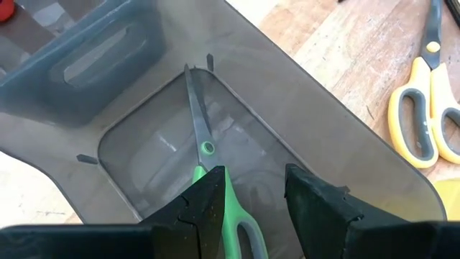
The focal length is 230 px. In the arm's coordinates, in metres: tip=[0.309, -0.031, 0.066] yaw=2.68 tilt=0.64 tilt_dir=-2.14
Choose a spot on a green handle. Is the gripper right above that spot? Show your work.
Green handle: pixel (237, 223)
Where the gripper would land: (237, 184)
Gap right in the picture ≈ -0.004 m
Gap up in the picture ≈ -0.026 m
Picture right, in the arm's axes = (cos(yaw), sin(yaw)) = (cos(2.68), sin(2.68)) = (-0.895, 0.445)
Picture up, in the arm's axes = (-sin(yaw), cos(yaw)) = (-0.445, -0.895)
Move = gap right · picture right + gap up · picture up = -0.004 · (-0.895, 0.445) + (-0.026) · (-0.445, -0.895) = (0.015, 0.021) m
Goal = tip + move = (0.309, -0.031) + (0.015, 0.021) = (0.324, -0.010) m
Distance to move = √(0.015² + 0.021²) = 0.026 m
Lined up (within 0.02 m)? 0.026 ≥ 0.02, so no
